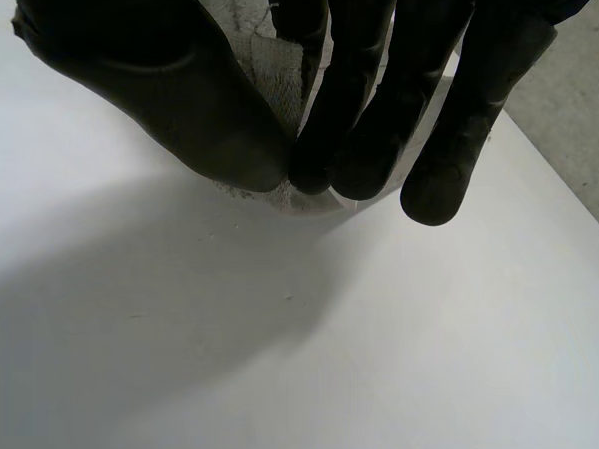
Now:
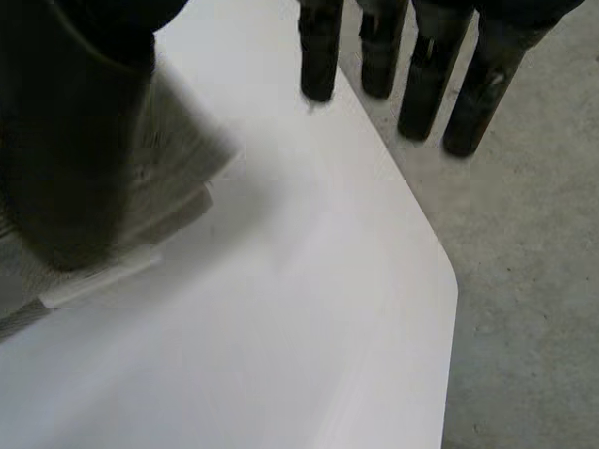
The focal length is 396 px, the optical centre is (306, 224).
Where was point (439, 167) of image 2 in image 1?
out of view
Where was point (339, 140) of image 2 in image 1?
[553, 205]
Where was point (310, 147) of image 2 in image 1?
[537, 212]
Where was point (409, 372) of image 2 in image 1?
out of view
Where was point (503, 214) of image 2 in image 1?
out of view
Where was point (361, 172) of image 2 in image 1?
[577, 232]
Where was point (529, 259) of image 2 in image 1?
out of view
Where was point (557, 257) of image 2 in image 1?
out of view
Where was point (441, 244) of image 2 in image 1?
out of view
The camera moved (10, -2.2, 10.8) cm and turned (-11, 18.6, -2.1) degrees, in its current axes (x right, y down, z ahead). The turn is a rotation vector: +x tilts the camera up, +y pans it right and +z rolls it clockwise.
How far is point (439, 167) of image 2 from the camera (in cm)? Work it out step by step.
Match in image 1: out of view, so can't triangulate
Depth by eye ≈ 53.2 cm
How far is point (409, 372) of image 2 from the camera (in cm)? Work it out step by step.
Match in image 1: out of view, so can't triangulate
Depth by eye ≈ 34.5 cm
